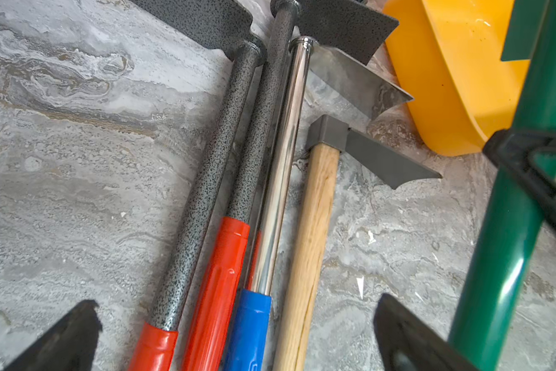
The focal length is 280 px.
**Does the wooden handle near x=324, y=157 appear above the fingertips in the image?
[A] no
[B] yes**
[B]

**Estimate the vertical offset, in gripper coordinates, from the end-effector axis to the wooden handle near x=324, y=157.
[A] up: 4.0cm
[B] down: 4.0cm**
[B]

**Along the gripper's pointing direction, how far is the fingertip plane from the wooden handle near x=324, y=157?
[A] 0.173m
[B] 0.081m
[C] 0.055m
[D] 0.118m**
[A]

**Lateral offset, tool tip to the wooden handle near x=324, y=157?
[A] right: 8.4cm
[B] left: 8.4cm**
[A]

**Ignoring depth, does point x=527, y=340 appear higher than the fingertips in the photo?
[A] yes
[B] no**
[B]

